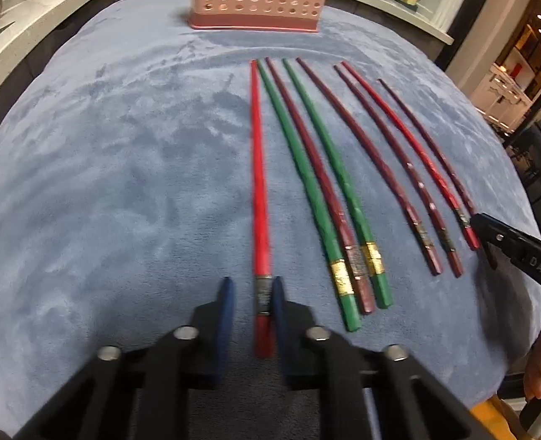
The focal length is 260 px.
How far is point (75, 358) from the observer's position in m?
0.09

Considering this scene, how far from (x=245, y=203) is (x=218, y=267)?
4.0cm

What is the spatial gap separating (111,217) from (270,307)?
0.10 m

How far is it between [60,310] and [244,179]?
131 millimetres

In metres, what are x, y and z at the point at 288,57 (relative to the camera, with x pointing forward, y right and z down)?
(0.235, 0.022, -0.171)

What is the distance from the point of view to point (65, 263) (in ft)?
0.35

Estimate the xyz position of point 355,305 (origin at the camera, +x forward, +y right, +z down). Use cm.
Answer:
(13.0, 4.7, 4.7)

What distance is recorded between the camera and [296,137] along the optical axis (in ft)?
0.59

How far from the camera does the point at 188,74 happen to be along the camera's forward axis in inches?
7.47

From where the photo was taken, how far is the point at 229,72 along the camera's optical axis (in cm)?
20.1

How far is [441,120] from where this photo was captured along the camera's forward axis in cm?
25.2

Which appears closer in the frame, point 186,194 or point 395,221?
point 186,194

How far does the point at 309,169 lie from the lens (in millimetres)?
165

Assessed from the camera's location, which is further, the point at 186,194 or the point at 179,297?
the point at 186,194

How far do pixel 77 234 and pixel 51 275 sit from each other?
0.03m

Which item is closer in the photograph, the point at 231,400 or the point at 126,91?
the point at 231,400

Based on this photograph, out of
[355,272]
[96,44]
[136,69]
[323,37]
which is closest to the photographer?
[355,272]

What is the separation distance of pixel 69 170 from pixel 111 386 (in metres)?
0.14

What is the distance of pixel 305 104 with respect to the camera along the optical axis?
0.653 ft

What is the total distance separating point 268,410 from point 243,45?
12.48 inches

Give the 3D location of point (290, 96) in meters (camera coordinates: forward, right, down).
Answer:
(0.202, 0.019, -0.105)

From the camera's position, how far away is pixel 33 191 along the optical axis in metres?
0.11

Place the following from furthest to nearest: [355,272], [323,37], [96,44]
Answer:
[323,37], [96,44], [355,272]
